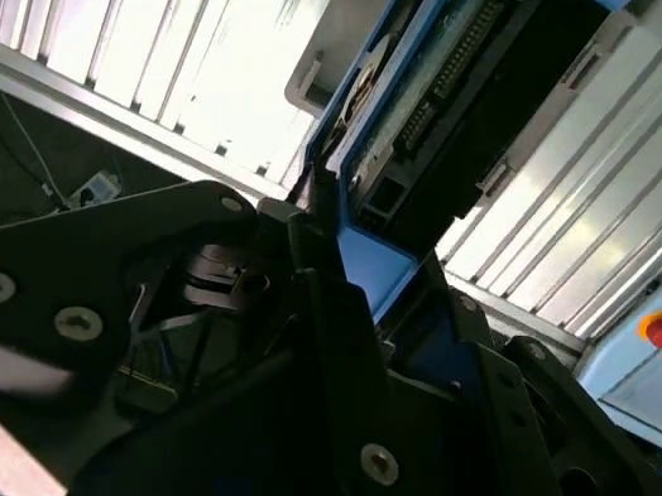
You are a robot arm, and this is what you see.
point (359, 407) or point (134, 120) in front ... Point (359, 407)
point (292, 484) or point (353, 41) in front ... Point (292, 484)
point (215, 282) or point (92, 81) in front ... Point (215, 282)
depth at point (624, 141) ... 44.1 cm
